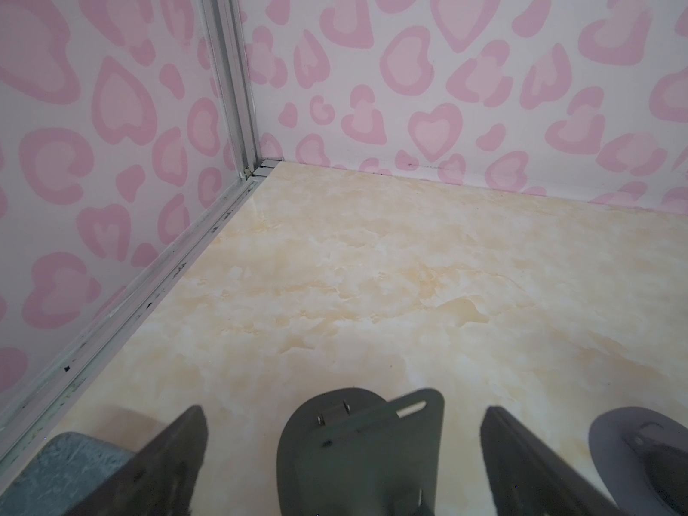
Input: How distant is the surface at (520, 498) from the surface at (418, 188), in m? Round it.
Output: around 0.37 m
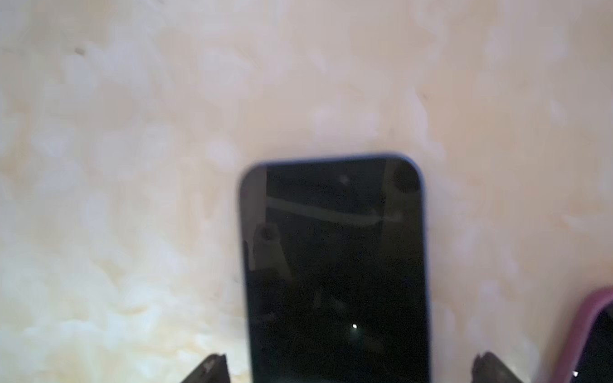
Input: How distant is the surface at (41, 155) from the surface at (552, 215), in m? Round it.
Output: around 0.23 m
